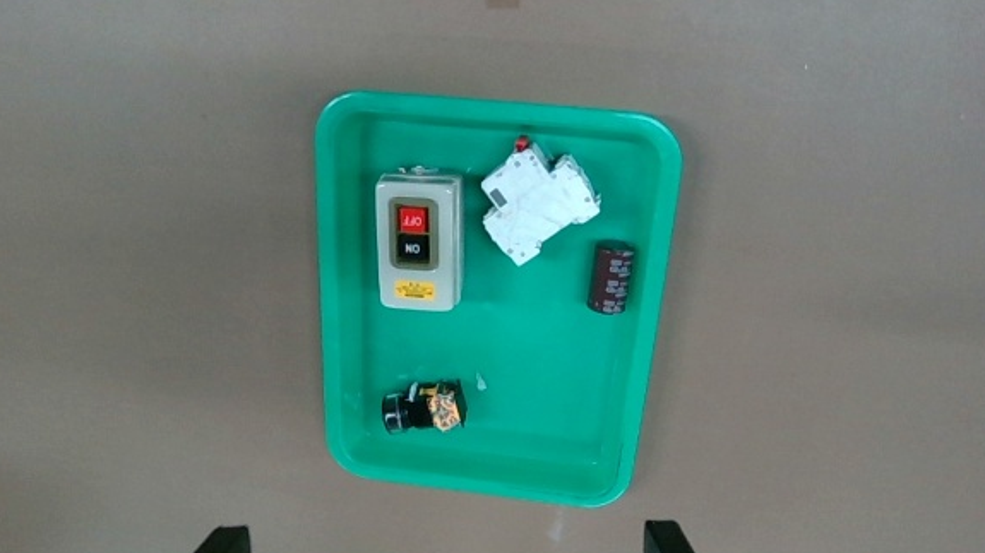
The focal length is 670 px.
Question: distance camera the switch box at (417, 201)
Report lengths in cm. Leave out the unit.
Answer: 46.5

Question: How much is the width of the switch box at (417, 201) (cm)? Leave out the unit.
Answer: 6.0

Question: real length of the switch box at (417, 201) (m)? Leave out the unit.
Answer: 0.102

